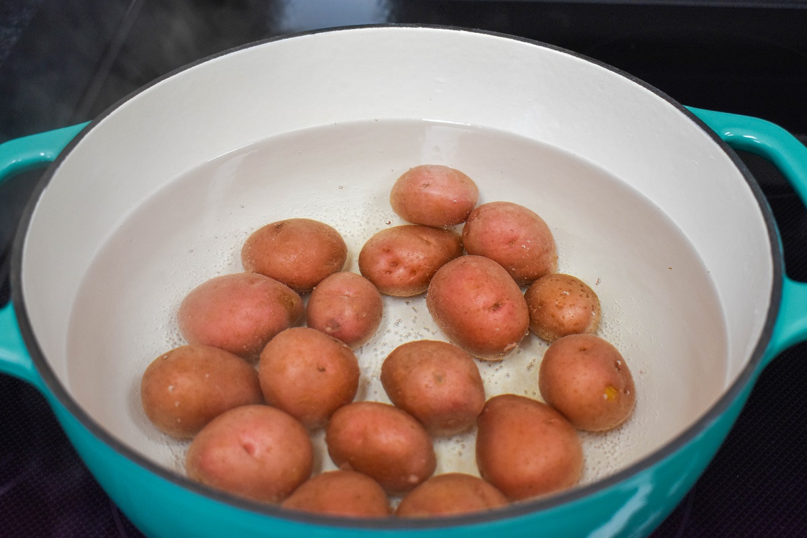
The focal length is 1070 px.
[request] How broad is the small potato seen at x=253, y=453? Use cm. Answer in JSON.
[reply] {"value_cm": 4.7}
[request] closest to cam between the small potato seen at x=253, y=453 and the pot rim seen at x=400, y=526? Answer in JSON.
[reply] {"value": "pot rim"}
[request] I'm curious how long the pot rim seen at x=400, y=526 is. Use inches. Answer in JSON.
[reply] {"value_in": 9.7}
